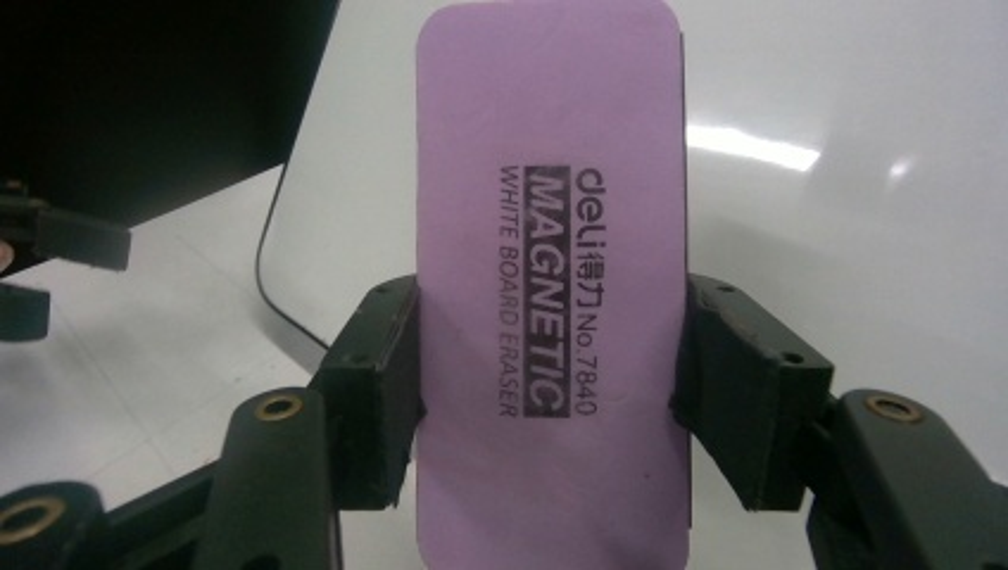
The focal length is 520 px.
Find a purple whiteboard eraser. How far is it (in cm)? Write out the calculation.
Pixel: (555, 452)
Endpoints: (421, 285), (683, 285)
Span in pixels = 683 − 421 = 262 px
True span ≈ 4.4 cm
Distance = focal length × true span / span in pixels = 520 × 4.4 / 262 = 8.7 cm
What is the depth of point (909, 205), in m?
0.141
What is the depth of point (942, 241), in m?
0.137
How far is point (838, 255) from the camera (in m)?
0.149
